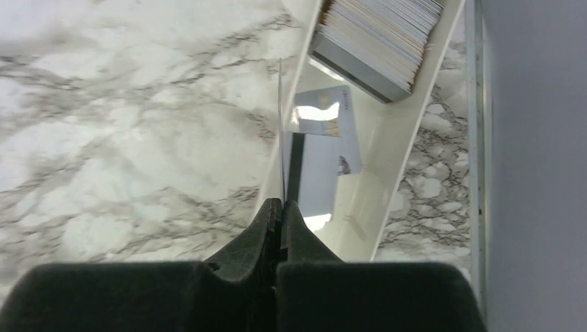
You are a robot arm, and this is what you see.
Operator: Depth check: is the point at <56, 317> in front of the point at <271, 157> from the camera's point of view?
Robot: yep
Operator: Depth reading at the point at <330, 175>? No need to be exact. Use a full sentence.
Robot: The camera's distance to the point at <330, 175> comes out to 313 millimeters.
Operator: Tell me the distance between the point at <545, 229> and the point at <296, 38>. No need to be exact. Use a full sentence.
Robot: As the crow flies, the point at <545, 229> to the point at <296, 38> is 287 millimeters.
